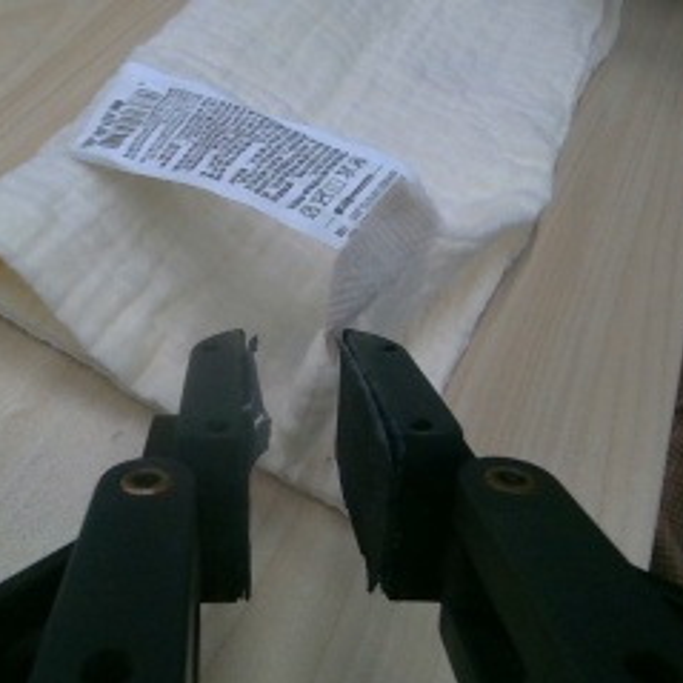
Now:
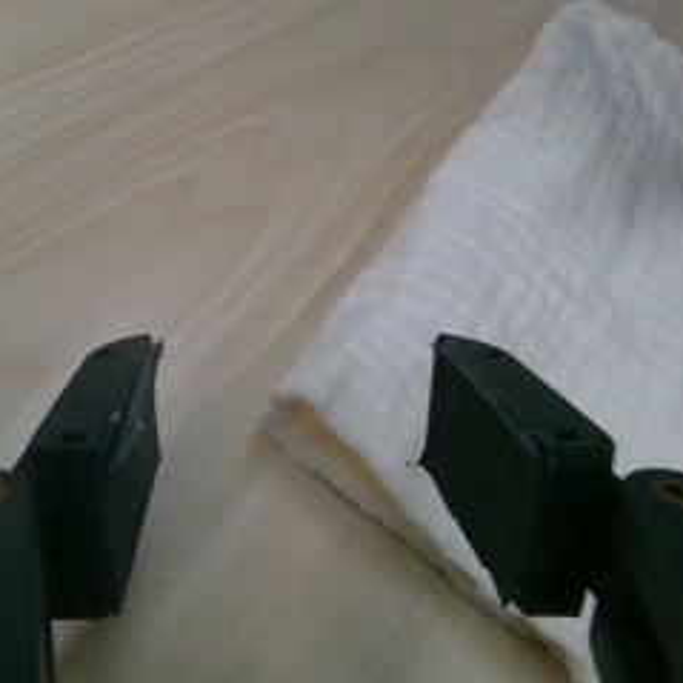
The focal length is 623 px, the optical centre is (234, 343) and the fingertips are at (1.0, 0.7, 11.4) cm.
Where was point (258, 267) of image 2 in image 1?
out of view
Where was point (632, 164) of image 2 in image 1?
out of view
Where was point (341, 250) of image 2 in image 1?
[53, 79]
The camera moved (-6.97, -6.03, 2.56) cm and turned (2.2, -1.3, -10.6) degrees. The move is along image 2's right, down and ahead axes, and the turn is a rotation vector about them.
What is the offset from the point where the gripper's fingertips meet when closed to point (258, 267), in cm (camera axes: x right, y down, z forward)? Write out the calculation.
Match in image 1: out of view, so can't triangulate
Depth by eye ≈ 17.1 cm
Right of the camera = (x − centre x) × depth ÷ focal length = (258 − 234) × 17.1 ÷ 623 = 0.7 cm
Down from the camera = (y − centre y) × depth ÷ focal length = (267 − 343) × 17.1 ÷ 623 = -2.1 cm
From the fingertips = (right, down, depth) − fingertips = (0.7, -2.1, 17.1) − (1.0, 0.7, 11.4) = (-0.3, -2.8, 5.7) cm
Between the fingers? no
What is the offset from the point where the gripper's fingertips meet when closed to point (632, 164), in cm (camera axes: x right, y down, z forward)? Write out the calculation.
Match in image 1: out of view, so can't triangulate
Depth by eye ≈ 22.3 cm
Right of the camera ≈ 14.4 cm
Down from the camera ≈ -6.5 cm
From the fingertips = (right, down, depth) − fingertips = (14.4, -6.5, 22.3) − (1.0, 0.7, 11.4) = (13.4, -7.2, 10.9) cm
Between the fingers? no
